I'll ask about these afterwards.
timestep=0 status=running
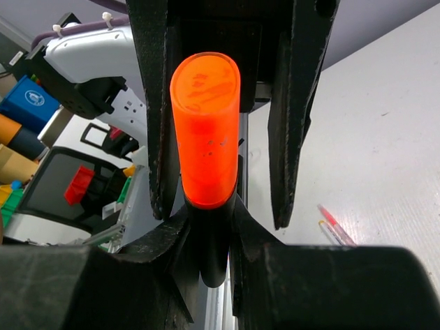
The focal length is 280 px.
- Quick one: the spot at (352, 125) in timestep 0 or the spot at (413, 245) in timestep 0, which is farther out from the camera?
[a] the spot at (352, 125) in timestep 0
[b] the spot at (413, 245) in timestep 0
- a
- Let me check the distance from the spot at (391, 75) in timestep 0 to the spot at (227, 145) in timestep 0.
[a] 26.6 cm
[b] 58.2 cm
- b
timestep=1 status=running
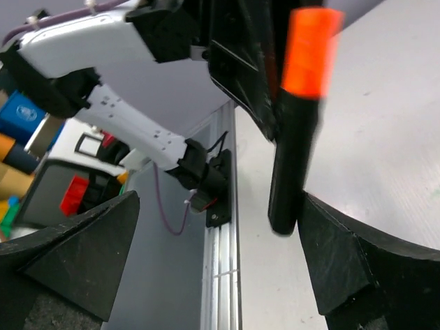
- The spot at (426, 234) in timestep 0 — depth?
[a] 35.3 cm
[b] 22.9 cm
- a
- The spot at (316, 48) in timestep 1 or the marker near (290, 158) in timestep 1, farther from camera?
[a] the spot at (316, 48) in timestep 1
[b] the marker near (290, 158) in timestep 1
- b
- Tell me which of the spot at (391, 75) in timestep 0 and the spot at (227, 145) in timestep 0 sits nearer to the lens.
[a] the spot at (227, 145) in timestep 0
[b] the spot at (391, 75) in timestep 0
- a
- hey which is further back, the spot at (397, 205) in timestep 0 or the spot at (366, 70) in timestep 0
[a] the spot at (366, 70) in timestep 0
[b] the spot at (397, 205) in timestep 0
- a
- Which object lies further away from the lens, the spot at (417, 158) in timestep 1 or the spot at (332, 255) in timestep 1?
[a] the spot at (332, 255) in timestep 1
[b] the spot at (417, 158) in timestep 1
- b
